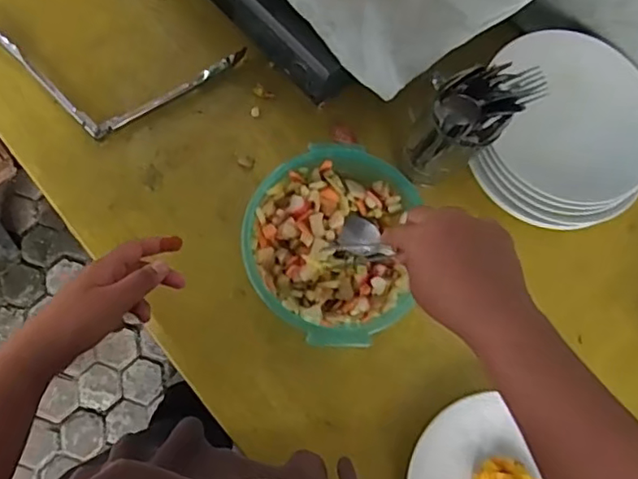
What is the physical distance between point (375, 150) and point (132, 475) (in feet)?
1.55

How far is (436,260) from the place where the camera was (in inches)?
17.05

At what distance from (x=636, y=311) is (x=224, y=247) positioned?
0.47m

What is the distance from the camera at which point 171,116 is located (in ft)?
2.15

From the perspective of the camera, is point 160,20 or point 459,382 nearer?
point 459,382

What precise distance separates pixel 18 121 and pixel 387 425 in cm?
52.7

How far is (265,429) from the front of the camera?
588 millimetres

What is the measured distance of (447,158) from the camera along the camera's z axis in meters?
0.64

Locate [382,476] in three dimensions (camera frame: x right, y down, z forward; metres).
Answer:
(0.059, 0.232, 0.588)

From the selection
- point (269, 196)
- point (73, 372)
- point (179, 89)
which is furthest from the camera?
point (73, 372)

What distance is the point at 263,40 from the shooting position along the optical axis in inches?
25.38

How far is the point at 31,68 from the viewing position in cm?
62.3

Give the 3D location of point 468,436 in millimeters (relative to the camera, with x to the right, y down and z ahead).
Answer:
(147, 197, 609)

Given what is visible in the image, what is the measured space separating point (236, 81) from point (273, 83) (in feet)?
0.15

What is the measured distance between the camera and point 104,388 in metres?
1.28

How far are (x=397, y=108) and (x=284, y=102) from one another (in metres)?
0.14

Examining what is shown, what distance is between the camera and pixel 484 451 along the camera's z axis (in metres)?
0.61

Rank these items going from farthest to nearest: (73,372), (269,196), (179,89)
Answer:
1. (73,372)
2. (179,89)
3. (269,196)

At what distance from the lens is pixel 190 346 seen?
60.5 centimetres

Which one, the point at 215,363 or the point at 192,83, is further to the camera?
the point at 192,83

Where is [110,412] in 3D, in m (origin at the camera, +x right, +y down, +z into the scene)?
(-0.481, 0.395, 1.279)

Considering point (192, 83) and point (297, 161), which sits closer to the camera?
point (297, 161)

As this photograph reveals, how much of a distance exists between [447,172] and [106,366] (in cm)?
97.0
